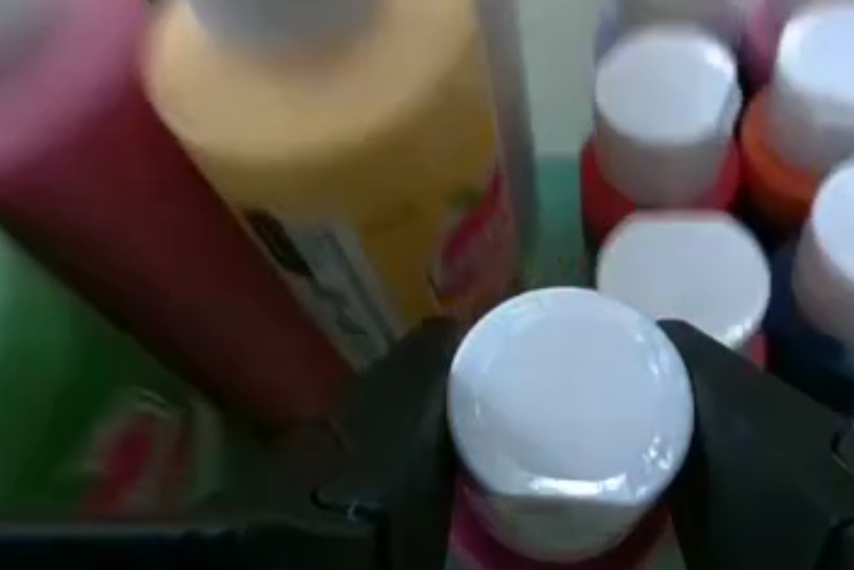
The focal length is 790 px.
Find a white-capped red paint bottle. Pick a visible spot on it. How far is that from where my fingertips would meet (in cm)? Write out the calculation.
Where the fingertips would meet: pixel (558, 372), depth ≈ 11.0 cm
White-capped red paint bottle: pixel (571, 428), depth ≈ 8.5 cm
Ahead = object depth - fingertip depth = 8.5 - 11.0 = -2.5 cm
Right of the fingertips ≈ -0.1 cm
Down from the fingertips ≈ 0.2 cm
Total distance = √(ahead² + right² + down²) = √((-2.5)² + (-0.1)² + 0.2²) = 2.5 cm
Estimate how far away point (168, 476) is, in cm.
13.4
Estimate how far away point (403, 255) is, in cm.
12.7
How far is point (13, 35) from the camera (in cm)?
11.0
